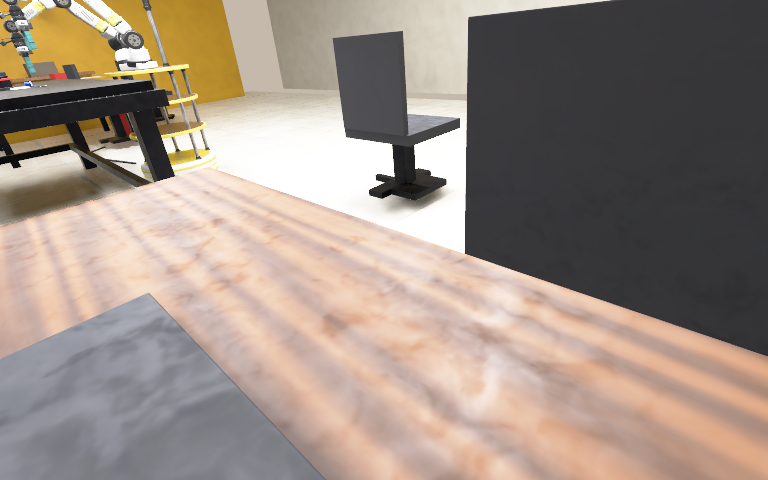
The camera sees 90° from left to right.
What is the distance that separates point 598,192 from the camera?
0.516 meters

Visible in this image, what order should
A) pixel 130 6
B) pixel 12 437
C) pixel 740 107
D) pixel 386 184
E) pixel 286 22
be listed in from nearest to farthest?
pixel 12 437 < pixel 740 107 < pixel 386 184 < pixel 130 6 < pixel 286 22

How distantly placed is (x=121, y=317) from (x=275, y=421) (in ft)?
0.547

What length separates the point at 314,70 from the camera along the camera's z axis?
8704 mm

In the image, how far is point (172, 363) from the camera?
25.8 centimetres

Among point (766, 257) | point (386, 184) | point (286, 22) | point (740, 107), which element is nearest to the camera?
point (740, 107)

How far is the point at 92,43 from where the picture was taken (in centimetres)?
681.5

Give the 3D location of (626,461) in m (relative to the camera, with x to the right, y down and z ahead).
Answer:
(0.127, 0.116, 0.201)

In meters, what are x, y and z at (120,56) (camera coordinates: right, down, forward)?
(-1.986, -1.383, 2.898)

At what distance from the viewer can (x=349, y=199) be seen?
2633 mm

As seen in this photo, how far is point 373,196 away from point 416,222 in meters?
0.364

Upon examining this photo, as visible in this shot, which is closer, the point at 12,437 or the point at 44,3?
the point at 12,437

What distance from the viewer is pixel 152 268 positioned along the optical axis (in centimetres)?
42.8

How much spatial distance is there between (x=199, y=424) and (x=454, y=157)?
128.22 inches

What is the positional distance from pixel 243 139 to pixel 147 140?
101.79 inches

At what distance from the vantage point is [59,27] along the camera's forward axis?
21.185ft

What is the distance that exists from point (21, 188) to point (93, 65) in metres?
4.637

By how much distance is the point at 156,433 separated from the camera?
211mm

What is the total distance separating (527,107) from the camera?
1.759 feet

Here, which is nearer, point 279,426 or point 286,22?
point 279,426

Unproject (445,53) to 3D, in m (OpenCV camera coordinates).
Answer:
(1.011, -3.065, 6.320)

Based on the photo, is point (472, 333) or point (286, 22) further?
point (286, 22)

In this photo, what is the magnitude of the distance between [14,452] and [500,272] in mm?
357
